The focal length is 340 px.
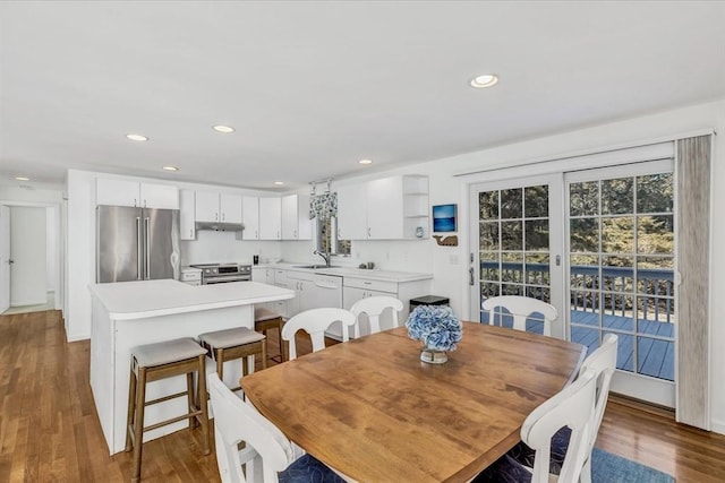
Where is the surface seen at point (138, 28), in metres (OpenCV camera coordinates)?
(-1.00, -0.95, 1.53)

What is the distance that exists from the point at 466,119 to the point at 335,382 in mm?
2243

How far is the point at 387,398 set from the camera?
130 centimetres

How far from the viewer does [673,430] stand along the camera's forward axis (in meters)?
2.44

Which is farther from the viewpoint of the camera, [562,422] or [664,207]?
[664,207]

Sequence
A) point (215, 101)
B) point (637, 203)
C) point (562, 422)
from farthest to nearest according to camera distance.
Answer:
point (637, 203), point (215, 101), point (562, 422)

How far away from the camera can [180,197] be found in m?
5.35

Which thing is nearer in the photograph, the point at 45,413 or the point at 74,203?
the point at 45,413

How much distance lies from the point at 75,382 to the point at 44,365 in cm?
84

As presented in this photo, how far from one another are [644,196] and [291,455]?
3296mm

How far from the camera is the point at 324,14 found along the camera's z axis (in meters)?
1.44

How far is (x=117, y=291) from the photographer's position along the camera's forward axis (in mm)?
2891

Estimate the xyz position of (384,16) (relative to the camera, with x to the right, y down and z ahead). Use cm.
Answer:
(9, -96, 146)

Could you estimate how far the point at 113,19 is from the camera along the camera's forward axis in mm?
1468

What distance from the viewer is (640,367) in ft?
9.34

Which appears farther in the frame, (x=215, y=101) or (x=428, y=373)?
(x=215, y=101)

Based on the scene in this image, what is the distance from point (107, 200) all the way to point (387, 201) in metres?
3.76

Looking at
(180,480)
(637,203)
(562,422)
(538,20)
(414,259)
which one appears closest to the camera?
(562,422)

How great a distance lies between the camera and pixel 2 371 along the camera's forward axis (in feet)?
11.7

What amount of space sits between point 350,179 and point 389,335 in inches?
141

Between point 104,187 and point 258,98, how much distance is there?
3551mm

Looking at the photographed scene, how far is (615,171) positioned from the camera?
290 cm

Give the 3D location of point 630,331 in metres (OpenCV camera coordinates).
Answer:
(2.26, 0.76, 2.88)
